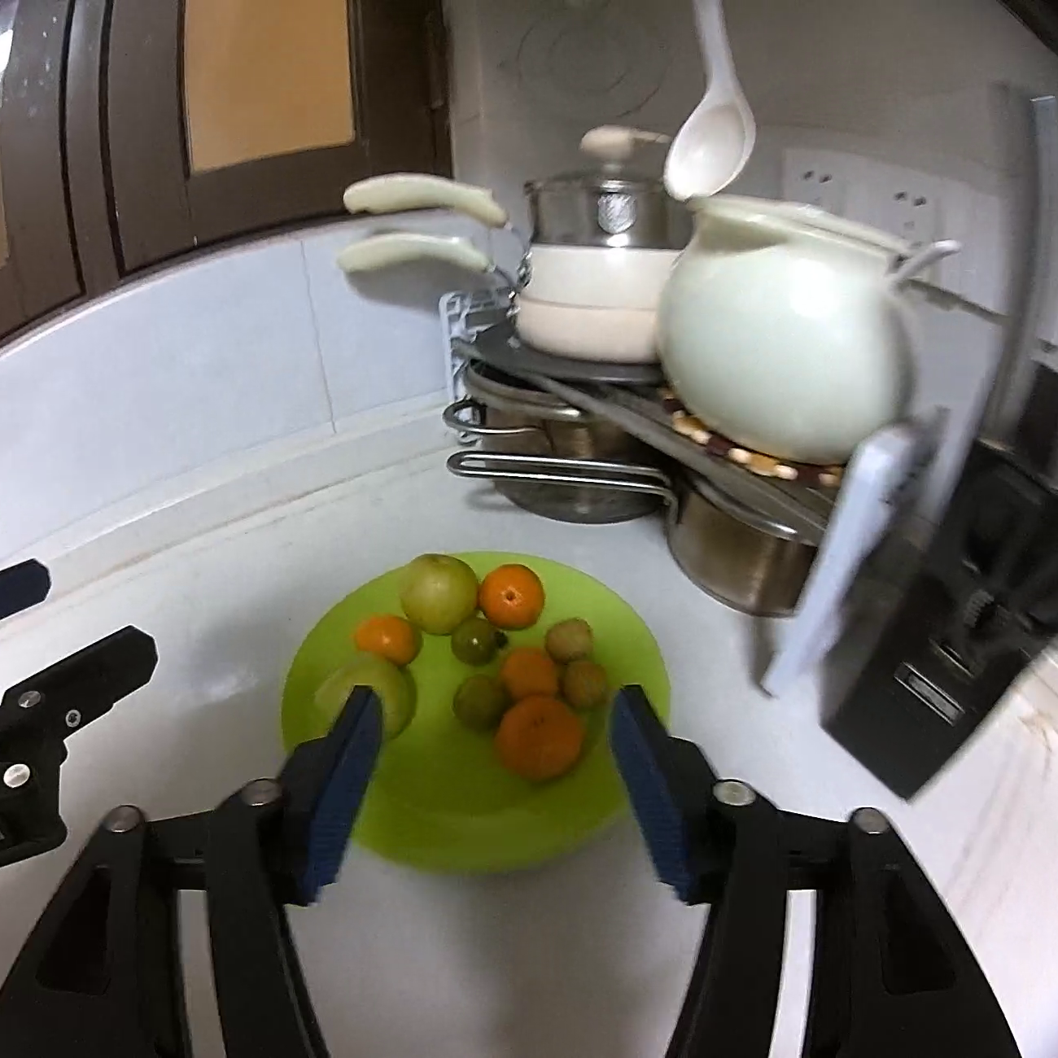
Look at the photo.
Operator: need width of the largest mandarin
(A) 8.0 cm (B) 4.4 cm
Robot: B
